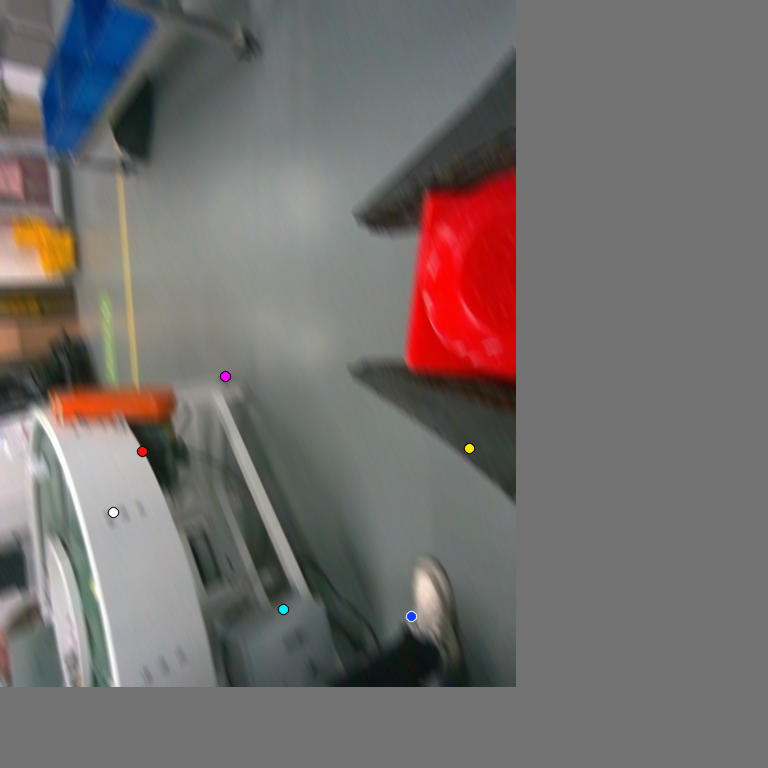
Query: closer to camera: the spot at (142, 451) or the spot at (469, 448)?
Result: The spot at (469, 448).
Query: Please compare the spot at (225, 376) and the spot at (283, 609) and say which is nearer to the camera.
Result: The spot at (283, 609).
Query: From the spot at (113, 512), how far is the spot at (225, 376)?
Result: About 3.3 ft.
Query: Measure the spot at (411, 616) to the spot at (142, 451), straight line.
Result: About 3.3 ft.
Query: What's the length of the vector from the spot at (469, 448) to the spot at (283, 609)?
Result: About 5.2 ft.
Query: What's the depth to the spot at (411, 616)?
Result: About 4.4 ft.
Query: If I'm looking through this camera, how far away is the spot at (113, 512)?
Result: About 3.9 ft.
